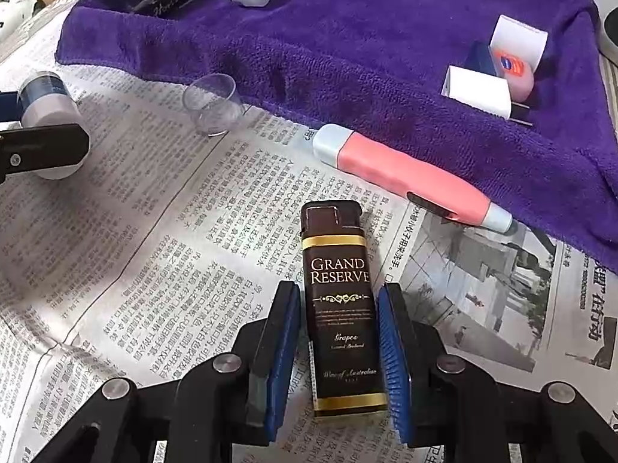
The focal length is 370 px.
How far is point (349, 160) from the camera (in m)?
0.150
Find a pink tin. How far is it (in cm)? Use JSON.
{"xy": [514, 70], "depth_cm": 16.8}
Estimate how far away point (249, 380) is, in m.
0.074
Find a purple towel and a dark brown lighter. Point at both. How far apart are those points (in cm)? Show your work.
Purple towel: pixel (362, 33), depth ~ 21.1 cm
Dark brown lighter: pixel (339, 303), depth ~ 11.7 cm
Difference across the image ~ 13.8 cm
Depth difference = 21.1 - 11.7 = 9.4 cm
Straight-line distance = sqrt(difference across the image**2 + depth difference**2) = sqrt(13.8**2 + 9.4**2) = 16.7 cm
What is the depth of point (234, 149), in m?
0.164
